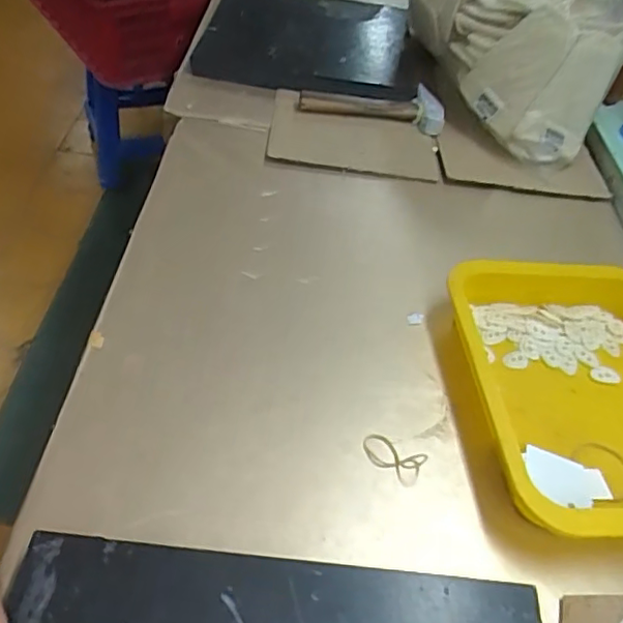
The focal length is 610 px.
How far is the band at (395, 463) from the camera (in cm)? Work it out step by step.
Edge pixels: (362, 443), (419, 472)
Real size parallel to the image plane ≈ 4.7 cm
Apparent size = √((419 - 362)² + (472 - 443)²) = 64 px
Distance = focal length × real size / apparent size = 610 × 4.7 / 64 = 44.8 cm
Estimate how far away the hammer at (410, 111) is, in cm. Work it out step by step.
Edge pixels: (299, 93), (444, 122)
Real size parallel to the image plane ≈ 19.2 cm
Apparent size = √((444 - 299)² + (122 - 93)²) = 148 px
Distance = focal length × real size / apparent size = 610 × 19.2 / 148 = 79.1 cm
